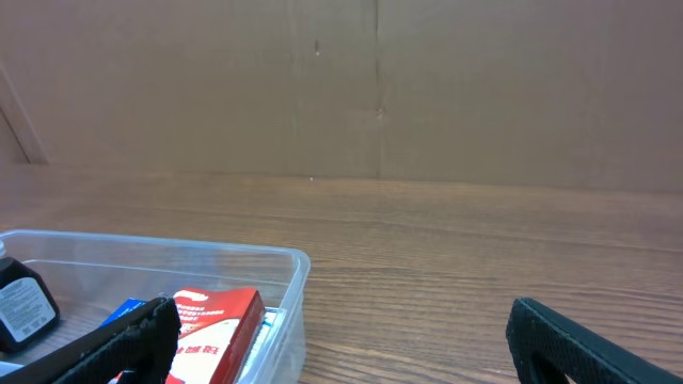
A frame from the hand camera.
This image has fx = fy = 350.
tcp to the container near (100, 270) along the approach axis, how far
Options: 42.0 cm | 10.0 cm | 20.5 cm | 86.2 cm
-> 20.5 cm
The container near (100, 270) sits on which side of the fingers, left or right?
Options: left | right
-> left
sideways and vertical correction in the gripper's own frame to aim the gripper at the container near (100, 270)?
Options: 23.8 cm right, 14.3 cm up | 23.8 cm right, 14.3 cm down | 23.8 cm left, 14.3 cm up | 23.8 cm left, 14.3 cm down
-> 23.8 cm left, 14.3 cm down
